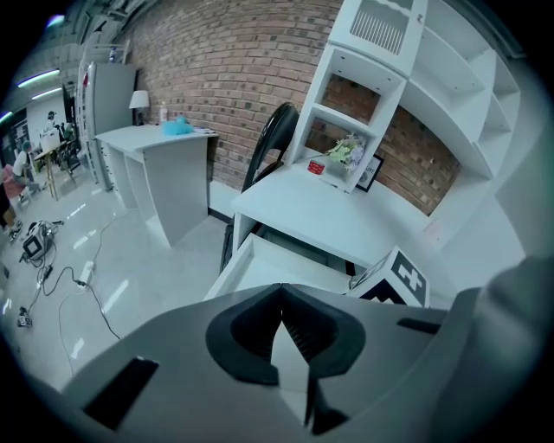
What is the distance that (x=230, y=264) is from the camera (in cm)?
26.6

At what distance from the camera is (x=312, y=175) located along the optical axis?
1.597 feet

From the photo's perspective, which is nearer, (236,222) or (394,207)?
(236,222)

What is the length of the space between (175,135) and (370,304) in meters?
0.998

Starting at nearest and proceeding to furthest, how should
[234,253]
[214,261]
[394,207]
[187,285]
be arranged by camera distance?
[234,253], [394,207], [187,285], [214,261]

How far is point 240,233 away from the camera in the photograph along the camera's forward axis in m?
0.315

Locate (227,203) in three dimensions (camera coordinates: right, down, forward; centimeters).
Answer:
(-45.1, -13.9, 109.6)

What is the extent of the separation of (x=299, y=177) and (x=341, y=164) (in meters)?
0.355

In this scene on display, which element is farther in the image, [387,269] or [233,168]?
[233,168]

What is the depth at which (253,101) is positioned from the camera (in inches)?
24.66

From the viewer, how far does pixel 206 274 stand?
802mm

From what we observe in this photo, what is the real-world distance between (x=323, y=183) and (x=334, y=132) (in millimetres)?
394

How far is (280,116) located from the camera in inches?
11.04

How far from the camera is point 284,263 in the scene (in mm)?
359

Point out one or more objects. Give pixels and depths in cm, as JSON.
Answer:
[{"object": "black chair", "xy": [269, 143], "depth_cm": 30.8}, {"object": "small plant", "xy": [348, 153], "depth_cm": 43.6}, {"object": "drawer", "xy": [286, 271], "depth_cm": 37.8}]

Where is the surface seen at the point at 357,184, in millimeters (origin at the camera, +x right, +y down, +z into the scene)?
(427, -191, 640)

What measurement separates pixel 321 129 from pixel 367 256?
0.697m

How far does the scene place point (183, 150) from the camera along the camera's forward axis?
62.0 cm
